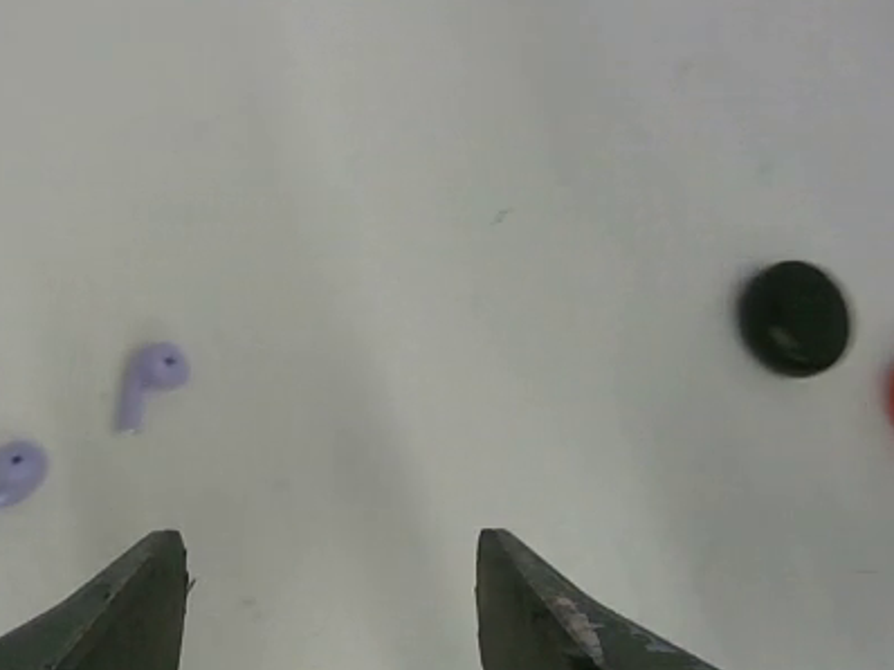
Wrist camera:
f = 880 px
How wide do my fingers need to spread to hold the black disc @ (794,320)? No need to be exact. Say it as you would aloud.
five centimetres
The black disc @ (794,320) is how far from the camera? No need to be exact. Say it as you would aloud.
thirty-five centimetres
